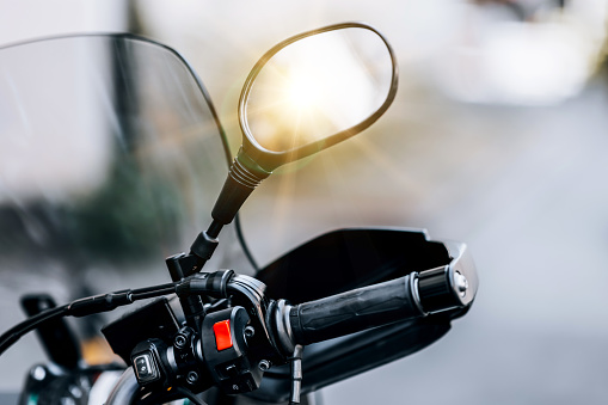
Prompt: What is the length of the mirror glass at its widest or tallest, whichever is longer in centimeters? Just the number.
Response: 16

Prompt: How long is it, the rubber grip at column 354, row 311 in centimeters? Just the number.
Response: 10

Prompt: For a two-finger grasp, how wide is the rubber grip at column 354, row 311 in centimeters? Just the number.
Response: 3

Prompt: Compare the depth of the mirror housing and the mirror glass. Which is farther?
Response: mirror glass

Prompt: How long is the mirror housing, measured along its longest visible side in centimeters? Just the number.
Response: 23

